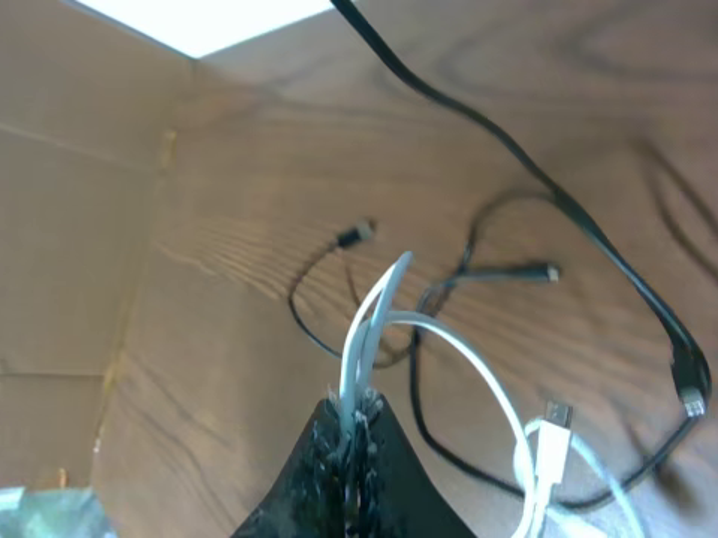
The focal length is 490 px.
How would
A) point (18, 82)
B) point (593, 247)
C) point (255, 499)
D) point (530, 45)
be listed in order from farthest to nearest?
point (18, 82) > point (255, 499) > point (530, 45) > point (593, 247)

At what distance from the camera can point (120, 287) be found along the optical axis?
0.853m

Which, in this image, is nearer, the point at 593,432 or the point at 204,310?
the point at 593,432

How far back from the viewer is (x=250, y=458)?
0.532 meters

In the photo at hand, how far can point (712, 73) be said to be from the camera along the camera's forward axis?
283 mm

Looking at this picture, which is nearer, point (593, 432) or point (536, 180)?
point (593, 432)

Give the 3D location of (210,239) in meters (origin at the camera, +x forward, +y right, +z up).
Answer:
(0.688, -0.214, 0.042)

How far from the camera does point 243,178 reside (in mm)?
651

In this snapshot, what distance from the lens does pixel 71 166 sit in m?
0.774

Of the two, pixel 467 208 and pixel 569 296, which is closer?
pixel 569 296

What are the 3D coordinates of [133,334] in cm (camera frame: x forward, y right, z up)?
(83.4, -39.5, -11.4)

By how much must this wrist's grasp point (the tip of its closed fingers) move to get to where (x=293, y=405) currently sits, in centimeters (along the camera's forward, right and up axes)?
(39.9, -6.3, -10.5)

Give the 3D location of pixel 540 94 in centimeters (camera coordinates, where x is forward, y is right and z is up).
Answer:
(35.8, 13.2, 12.7)

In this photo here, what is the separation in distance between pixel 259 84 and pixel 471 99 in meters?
0.370

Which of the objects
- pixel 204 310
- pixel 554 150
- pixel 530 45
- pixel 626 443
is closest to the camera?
pixel 626 443

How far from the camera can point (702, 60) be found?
0.943ft

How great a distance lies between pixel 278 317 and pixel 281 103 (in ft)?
0.905

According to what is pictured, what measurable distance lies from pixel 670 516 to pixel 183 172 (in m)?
0.769

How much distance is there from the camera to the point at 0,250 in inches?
28.80

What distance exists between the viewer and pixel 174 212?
31.48 inches

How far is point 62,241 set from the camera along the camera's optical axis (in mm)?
783

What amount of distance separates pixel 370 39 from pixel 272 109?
6.87 inches

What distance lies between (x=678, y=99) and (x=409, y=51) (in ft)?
0.808

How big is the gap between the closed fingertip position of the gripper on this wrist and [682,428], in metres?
0.249

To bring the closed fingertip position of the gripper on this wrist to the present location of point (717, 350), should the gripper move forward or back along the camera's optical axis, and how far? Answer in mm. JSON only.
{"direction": "forward", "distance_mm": 165}

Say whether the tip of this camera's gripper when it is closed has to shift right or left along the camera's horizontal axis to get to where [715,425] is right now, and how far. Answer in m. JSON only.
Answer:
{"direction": "right", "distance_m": 0.187}

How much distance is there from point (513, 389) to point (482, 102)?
8.82 inches
